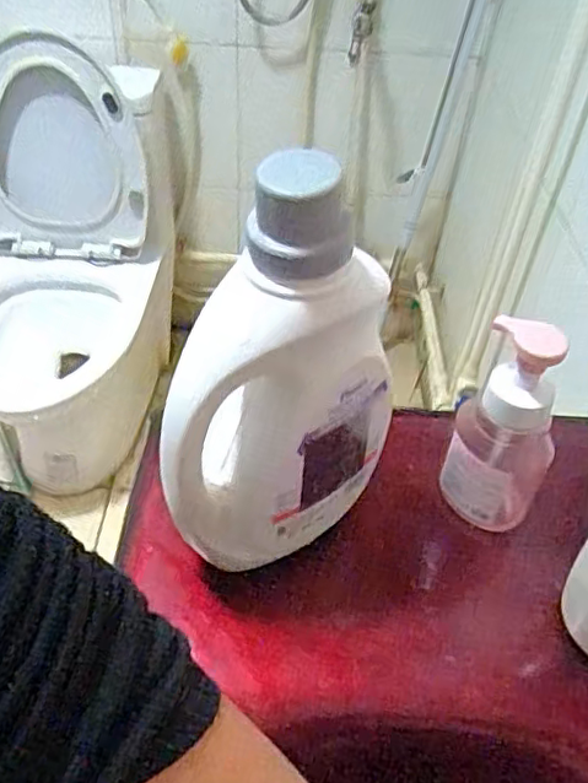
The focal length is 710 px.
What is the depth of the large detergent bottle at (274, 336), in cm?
45.8
